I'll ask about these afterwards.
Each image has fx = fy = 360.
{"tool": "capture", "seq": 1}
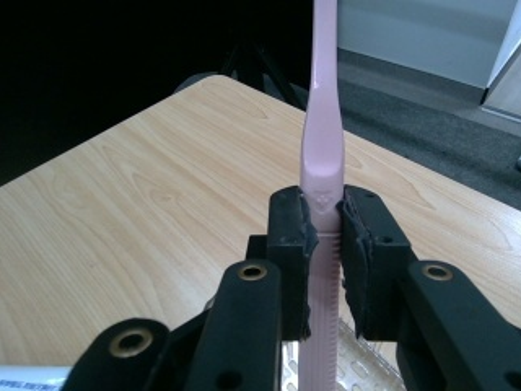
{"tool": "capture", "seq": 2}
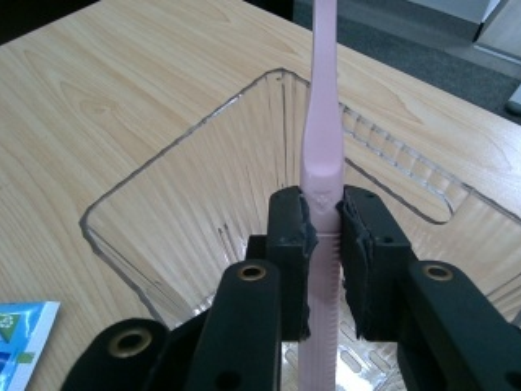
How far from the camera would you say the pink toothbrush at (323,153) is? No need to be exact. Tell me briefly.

The pink toothbrush at (323,153) sits about 97 mm away.

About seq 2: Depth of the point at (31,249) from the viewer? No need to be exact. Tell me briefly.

The depth is 236 mm.

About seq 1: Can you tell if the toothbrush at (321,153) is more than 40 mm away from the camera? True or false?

True

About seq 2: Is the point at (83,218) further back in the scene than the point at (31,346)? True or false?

False

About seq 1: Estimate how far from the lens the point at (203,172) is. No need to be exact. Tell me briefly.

Maybe 394 mm.

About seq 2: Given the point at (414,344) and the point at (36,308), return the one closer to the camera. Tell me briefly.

The point at (414,344), I think.

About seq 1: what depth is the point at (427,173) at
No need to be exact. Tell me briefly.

About 351 mm.

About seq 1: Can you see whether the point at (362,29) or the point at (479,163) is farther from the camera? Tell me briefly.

The point at (362,29) lies farther out.

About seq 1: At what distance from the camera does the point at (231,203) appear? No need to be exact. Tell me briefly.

About 357 mm from the camera.

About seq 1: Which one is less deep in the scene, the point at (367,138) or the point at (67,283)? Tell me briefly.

Looks like the point at (67,283).

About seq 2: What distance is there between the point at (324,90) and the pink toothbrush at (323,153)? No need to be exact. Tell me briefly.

Straight line: 19 mm.

